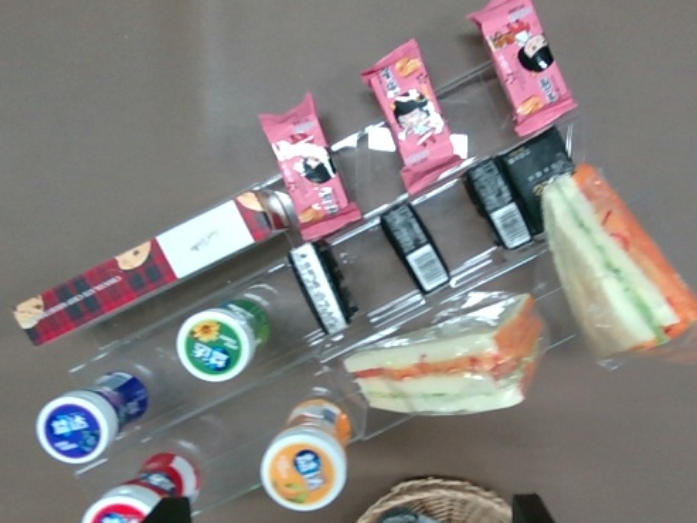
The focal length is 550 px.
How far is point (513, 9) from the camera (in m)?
0.478
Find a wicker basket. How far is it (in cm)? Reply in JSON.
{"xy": [459, 503], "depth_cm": 58.7}
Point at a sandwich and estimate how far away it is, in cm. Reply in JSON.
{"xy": [472, 362], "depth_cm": 33.5}
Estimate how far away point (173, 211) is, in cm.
56.7
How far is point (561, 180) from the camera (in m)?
0.401
